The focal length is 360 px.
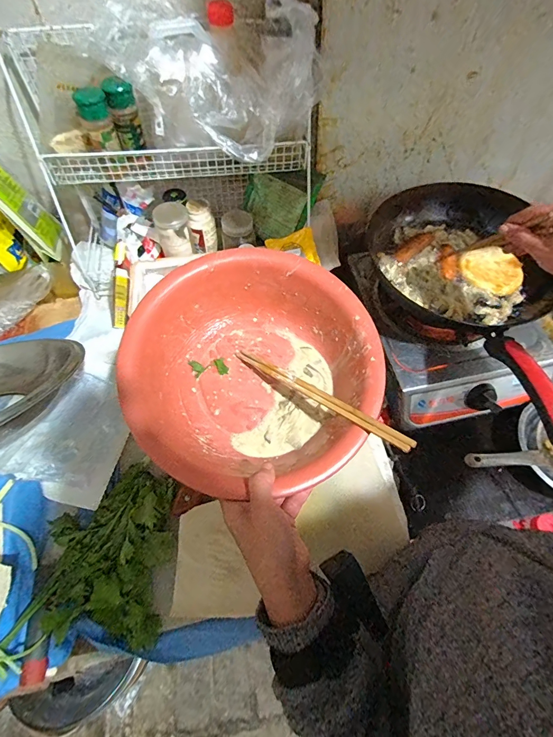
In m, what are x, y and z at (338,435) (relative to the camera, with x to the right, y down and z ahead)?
(0.069, 0.075, 0.407)

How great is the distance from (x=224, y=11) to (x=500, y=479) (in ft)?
2.668

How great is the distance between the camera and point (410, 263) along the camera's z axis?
0.662m

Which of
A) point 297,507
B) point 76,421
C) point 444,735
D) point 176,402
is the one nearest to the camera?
point 444,735

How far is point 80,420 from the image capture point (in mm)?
513

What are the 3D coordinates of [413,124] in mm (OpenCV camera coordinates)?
(247, -442, 659)

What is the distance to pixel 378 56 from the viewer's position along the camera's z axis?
55.5cm

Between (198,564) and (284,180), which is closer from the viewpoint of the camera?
(198,564)

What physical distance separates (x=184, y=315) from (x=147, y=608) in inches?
13.44

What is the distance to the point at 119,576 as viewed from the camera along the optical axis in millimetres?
409

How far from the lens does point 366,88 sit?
585 millimetres

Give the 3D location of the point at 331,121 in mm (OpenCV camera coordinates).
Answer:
(94, -423, 623)

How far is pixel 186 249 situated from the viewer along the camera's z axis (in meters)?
0.611

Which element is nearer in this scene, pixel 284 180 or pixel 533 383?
pixel 533 383

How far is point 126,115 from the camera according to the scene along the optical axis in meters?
0.520

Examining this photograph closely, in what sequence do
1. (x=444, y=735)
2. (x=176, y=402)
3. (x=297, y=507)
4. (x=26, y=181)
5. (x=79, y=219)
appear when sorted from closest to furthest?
1. (x=444, y=735)
2. (x=297, y=507)
3. (x=176, y=402)
4. (x=26, y=181)
5. (x=79, y=219)

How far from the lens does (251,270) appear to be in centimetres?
44.3

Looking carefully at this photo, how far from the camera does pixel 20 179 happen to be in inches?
25.24

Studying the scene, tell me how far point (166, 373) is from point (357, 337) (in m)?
0.228

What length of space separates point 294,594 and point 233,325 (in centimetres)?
31.8

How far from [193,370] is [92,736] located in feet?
4.244

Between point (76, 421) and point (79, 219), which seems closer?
point (76, 421)

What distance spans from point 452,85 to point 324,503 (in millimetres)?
709
